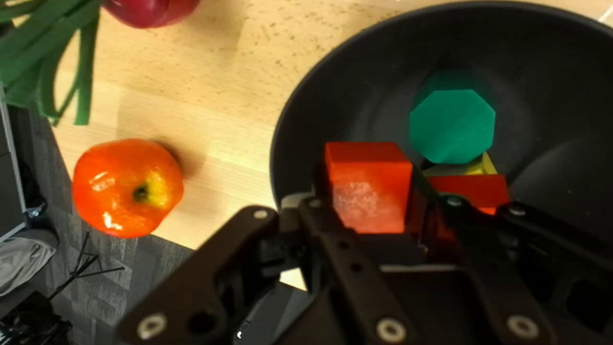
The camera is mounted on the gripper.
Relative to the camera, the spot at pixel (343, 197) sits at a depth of 0.150 m.
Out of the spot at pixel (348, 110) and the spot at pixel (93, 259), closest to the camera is the spot at pixel (348, 110).
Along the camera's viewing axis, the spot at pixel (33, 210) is 2.130 m out.
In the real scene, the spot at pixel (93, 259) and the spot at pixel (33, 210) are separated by 0.472 m, point to point.
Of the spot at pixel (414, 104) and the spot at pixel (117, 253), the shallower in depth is the spot at pixel (414, 104).
